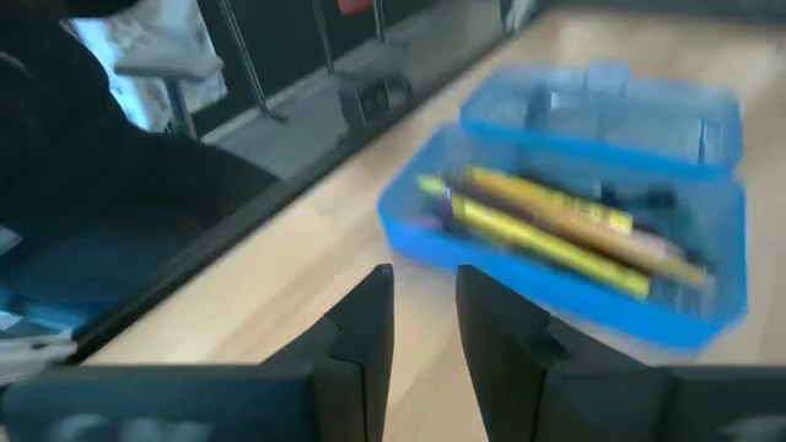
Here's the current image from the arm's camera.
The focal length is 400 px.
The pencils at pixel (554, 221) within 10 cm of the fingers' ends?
Nope
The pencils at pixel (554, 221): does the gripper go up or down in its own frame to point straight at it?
Down
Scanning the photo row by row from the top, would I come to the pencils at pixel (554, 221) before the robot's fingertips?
Yep
